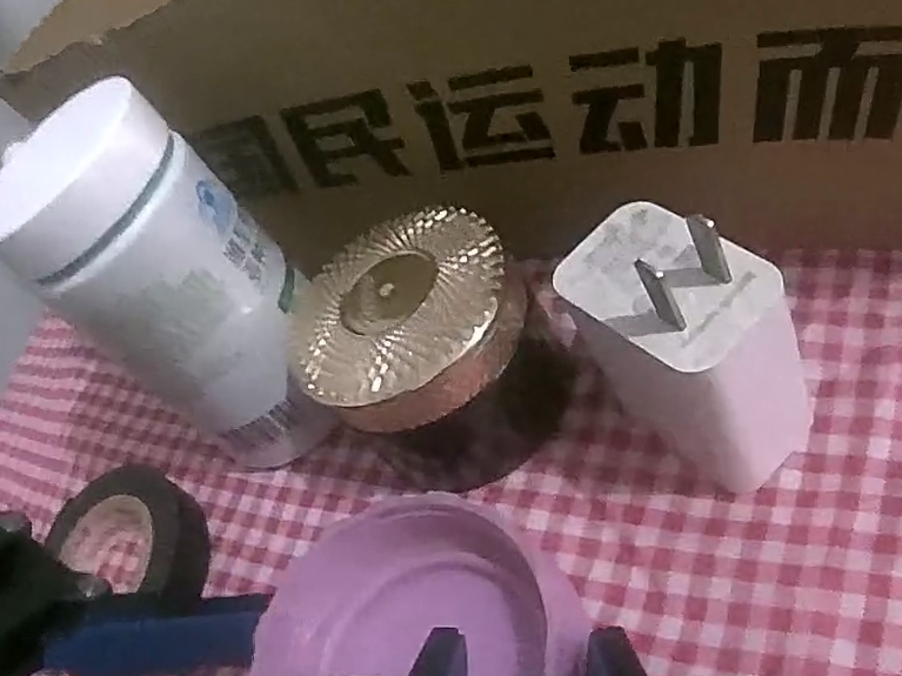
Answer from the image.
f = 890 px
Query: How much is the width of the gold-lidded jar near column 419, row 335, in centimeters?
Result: 4.7 centimeters.
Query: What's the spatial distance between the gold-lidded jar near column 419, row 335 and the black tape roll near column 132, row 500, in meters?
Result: 0.115 meters.
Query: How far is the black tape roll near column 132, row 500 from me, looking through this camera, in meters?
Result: 0.235 meters.
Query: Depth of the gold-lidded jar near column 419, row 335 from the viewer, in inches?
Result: 6.9 inches.
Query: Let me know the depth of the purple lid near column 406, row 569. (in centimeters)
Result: 16.8 centimeters.
